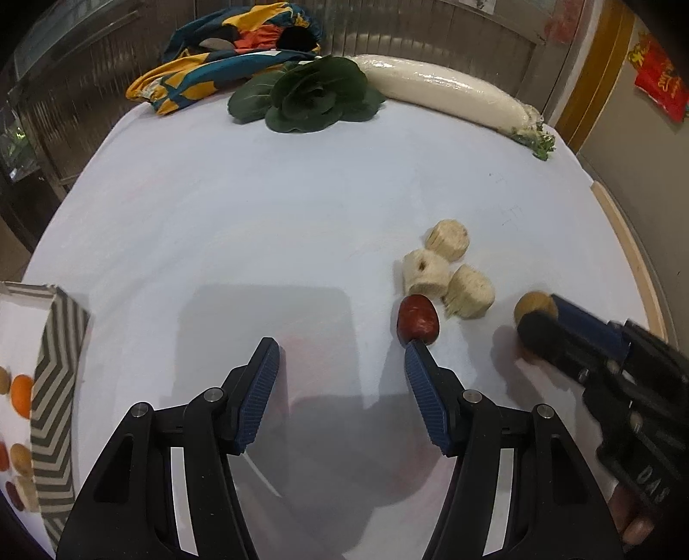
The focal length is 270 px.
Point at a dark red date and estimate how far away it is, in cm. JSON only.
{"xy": [417, 318], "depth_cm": 12.3}
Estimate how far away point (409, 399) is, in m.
0.120
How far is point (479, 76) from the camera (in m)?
0.393
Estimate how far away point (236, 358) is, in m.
0.122
